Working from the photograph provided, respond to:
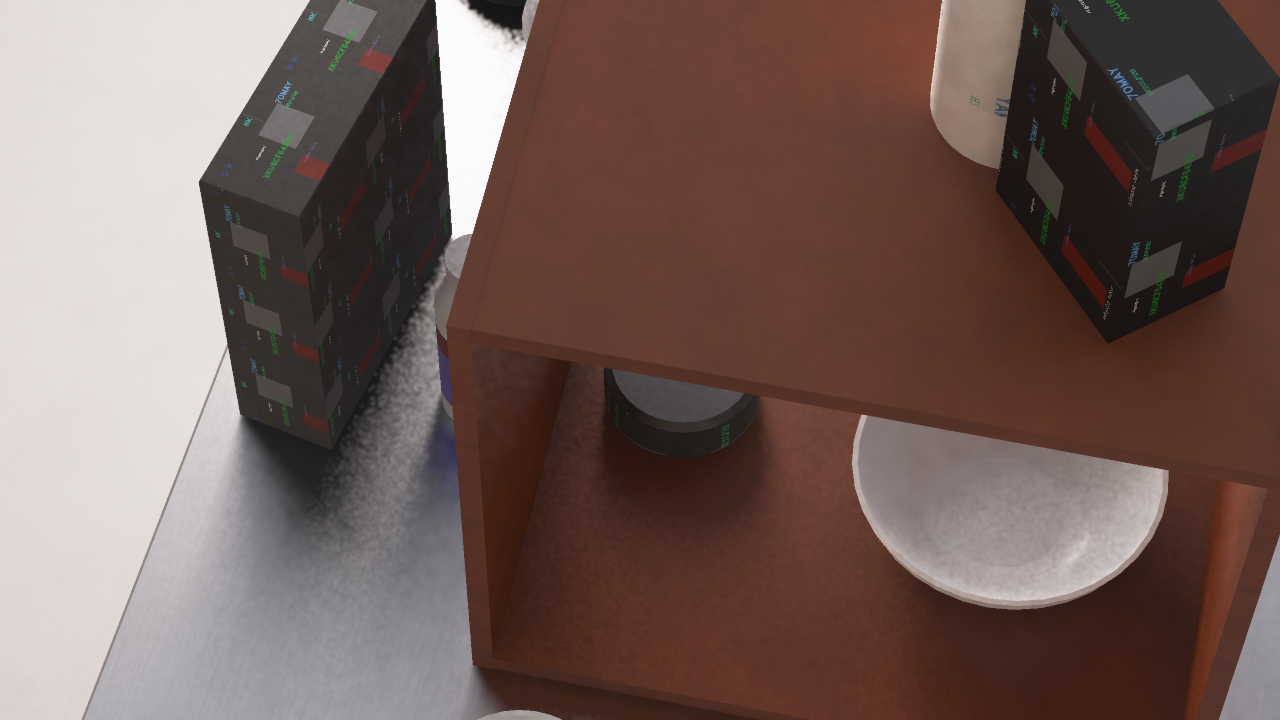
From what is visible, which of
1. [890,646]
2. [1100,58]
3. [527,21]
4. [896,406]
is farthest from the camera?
[527,21]

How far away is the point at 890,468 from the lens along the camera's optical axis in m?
1.858

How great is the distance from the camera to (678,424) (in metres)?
1.856

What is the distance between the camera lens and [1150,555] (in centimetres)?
185.4

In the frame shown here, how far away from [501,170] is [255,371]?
12.45 inches

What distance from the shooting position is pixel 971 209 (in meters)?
1.585

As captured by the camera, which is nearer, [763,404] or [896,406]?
[896,406]

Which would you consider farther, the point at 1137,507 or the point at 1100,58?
the point at 1137,507

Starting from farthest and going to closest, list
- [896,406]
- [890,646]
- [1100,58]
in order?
[890,646] > [896,406] > [1100,58]

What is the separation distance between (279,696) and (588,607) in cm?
16.8

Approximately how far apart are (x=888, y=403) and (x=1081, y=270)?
0.104 m

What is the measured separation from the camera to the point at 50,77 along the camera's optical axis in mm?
2779

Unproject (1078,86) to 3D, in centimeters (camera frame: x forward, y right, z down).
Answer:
(145.8, 18.4, -11.5)

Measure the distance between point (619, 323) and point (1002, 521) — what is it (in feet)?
1.260

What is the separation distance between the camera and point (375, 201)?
1.816 m

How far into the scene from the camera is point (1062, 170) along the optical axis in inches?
59.47

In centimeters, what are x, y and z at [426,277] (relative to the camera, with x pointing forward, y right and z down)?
(195.6, -12.0, -4.6)

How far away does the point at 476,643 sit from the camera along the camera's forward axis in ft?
5.932

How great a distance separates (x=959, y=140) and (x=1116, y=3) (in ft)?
0.533

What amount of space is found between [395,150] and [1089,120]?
1.561ft

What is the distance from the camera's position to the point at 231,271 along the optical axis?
178.2cm

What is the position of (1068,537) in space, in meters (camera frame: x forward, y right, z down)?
(1.855, 0.228, 0.095)
